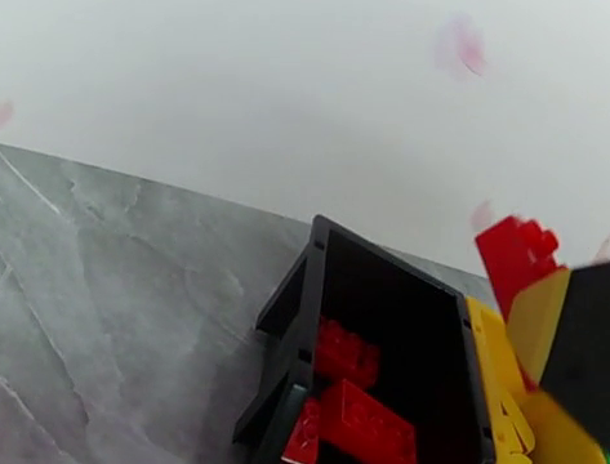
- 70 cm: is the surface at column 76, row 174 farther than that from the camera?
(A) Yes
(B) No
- B
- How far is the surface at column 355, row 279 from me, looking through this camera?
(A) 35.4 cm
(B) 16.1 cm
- A
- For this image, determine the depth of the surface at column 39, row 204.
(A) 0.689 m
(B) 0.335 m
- B
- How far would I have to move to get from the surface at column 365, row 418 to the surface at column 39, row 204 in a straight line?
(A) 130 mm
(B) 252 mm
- B
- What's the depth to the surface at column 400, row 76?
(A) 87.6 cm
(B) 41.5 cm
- B
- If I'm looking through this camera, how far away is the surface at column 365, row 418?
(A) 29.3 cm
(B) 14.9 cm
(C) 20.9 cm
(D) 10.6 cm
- A
